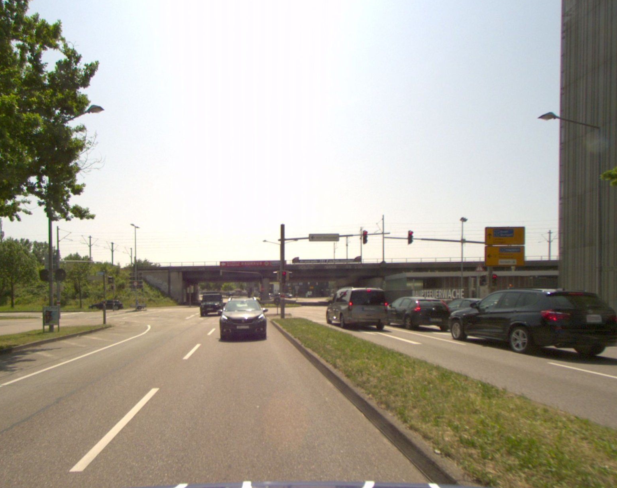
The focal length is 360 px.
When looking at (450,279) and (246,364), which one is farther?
(450,279)

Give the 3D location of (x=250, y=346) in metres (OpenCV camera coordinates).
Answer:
(-2.00, 3.39, 11.61)

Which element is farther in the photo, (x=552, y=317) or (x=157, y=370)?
(x=552, y=317)

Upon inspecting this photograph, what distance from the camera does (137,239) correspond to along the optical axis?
136 ft

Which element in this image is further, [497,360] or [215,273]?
[215,273]

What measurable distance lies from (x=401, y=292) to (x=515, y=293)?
2283cm

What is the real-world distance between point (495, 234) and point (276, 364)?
22.6 metres

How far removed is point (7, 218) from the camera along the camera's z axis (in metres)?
12.9

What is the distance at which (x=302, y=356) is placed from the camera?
8971 millimetres

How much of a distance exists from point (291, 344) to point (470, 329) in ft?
18.2

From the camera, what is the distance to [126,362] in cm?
874

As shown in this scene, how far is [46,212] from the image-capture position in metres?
11.5

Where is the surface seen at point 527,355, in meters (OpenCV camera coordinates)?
(5.23, 2.79, 9.65)

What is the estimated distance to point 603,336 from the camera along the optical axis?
9.24 metres

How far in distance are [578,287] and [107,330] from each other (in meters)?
31.8

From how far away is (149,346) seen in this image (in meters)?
11.6

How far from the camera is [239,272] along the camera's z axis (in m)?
66.6

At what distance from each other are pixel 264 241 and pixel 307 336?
45.3 m

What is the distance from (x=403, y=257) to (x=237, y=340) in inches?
2234

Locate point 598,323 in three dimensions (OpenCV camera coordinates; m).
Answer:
(6.41, 1.88, 9.28)

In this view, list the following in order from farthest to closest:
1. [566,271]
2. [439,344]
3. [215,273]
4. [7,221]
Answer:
[215,273], [566,271], [7,221], [439,344]

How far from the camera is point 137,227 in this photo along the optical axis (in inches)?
1645

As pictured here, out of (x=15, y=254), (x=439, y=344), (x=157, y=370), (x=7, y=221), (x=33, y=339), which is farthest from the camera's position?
(x=15, y=254)
